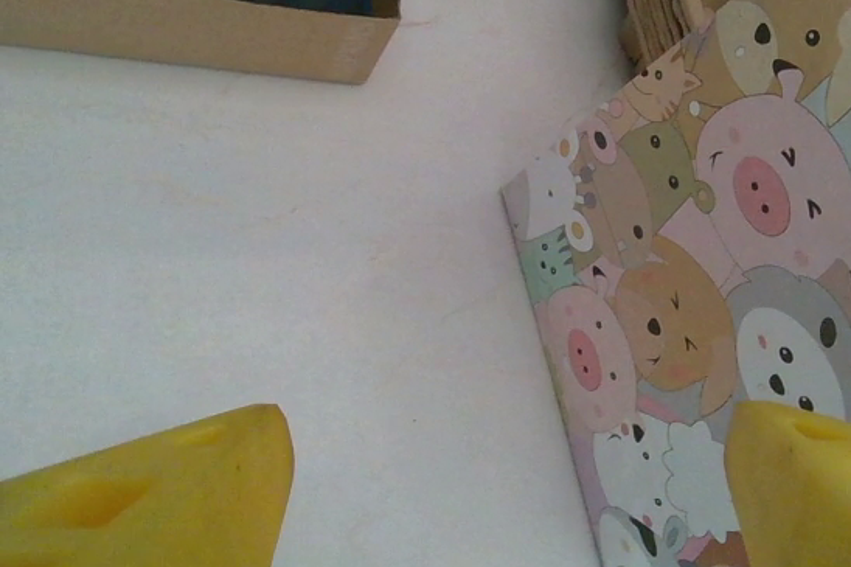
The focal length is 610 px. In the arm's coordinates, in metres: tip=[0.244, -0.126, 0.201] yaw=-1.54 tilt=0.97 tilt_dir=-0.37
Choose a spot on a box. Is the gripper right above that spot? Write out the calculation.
Box: at (59, 6)
Spot straight below the gripper: (276, 461)
Gap right in the picture ≈ -0.108 m
Gap up in the picture ≈ 0.156 m
Picture right, in the arm's axes = (cos(yaw), sin(yaw)) = (cos(-1.54), sin(-1.54)) = (0.031, -1.000)
Picture up, in the arm's axes = (-sin(yaw), cos(yaw)) = (1.000, 0.031)
Move = gap right · picture right + gap up · picture up = -0.108 · (0.031, -1.000) + 0.156 · (1.000, 0.031) = (0.153, 0.113) m
New position = tip + move = (0.244, -0.126) + (0.153, 0.113) = (0.397, -0.013) m
Distance to move = √(0.153² + 0.113²) = 0.190 m
Lined up (within 0.02 m)? 0.190 ≥ 0.02, so no
